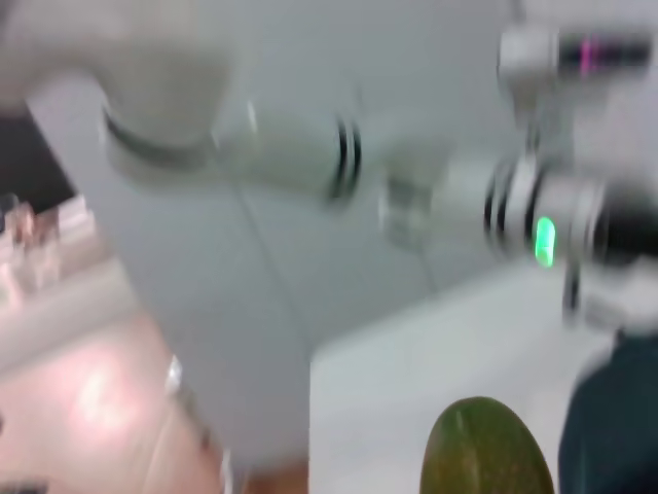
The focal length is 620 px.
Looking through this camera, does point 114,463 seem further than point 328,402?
Yes

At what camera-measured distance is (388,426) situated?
0.570m

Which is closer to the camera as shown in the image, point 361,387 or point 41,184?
point 361,387

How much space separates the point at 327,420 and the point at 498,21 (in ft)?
1.403

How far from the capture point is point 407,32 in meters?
0.619

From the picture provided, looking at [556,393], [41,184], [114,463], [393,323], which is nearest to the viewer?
[556,393]

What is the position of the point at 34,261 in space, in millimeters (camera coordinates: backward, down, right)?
(-1817, 37, -872)

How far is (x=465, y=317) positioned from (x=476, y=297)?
33 mm

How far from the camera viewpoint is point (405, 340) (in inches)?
26.60

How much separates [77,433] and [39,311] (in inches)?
15.08

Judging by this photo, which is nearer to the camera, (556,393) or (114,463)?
(556,393)

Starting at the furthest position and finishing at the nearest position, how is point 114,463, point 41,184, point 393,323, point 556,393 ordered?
point 41,184, point 114,463, point 393,323, point 556,393

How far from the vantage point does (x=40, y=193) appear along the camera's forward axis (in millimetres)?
1894

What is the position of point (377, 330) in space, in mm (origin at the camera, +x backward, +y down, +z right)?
(-711, 94, 48)

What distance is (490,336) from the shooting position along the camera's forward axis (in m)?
0.622

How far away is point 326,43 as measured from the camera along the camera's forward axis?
615 millimetres

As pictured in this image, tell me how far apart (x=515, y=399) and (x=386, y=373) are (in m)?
0.145

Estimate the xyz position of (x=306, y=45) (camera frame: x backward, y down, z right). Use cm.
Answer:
(-61.4, -20.0, -2.9)

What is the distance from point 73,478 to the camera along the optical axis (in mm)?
1511

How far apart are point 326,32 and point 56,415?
5.122 ft

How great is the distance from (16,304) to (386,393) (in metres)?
1.540

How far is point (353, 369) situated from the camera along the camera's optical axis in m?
0.667

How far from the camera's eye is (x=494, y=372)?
1.890 ft
